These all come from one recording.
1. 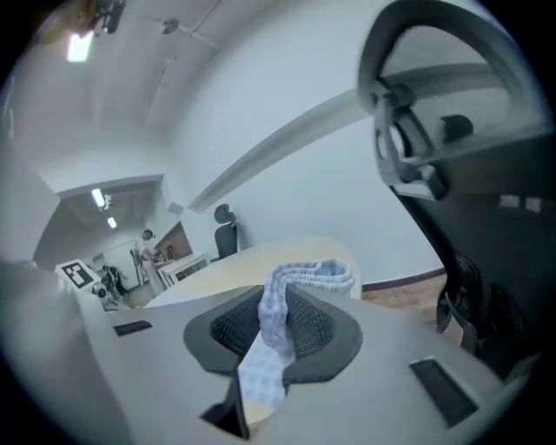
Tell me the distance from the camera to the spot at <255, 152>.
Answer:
Roughly 107.6 centimeters.
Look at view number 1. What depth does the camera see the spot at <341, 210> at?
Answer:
Maybe 91.7 centimeters.
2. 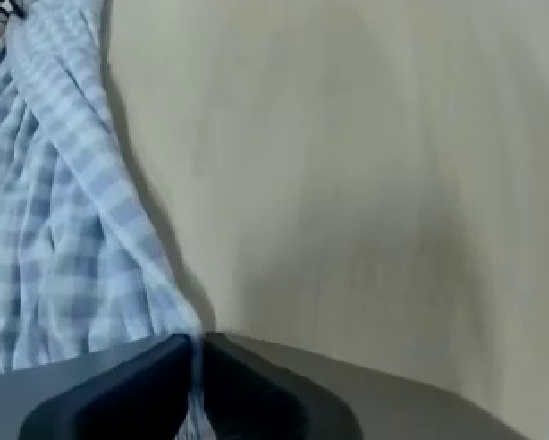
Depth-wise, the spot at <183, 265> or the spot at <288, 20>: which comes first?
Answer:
The spot at <183, 265> is the nearer one.
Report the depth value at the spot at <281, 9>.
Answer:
That's 17.7 centimeters.
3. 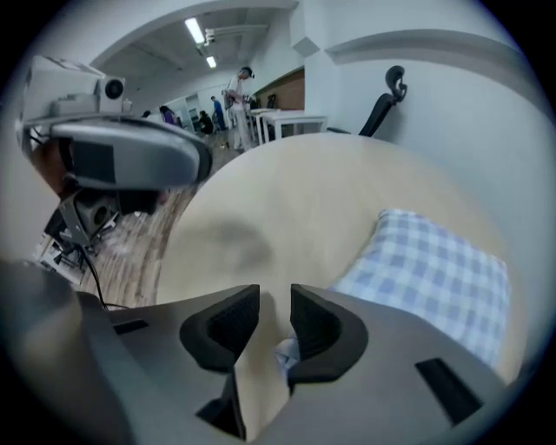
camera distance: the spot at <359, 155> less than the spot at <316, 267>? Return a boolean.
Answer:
false
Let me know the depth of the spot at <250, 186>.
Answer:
Somewhere near 24.8 centimeters.
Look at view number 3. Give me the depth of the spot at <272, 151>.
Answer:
Estimated at 37.2 centimeters.
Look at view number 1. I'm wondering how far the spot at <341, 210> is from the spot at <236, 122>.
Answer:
Approximately 117.4 centimeters.
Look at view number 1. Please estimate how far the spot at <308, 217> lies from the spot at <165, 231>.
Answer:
Just about 360.6 centimeters.
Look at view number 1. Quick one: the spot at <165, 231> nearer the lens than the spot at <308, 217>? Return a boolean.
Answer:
false
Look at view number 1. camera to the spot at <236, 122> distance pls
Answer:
Depth: 100.3 centimeters.
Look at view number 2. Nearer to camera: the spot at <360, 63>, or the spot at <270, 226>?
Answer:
Closer: the spot at <270, 226>
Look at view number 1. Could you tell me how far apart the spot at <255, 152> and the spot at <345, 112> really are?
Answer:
Around 79.2 centimeters, point to point.
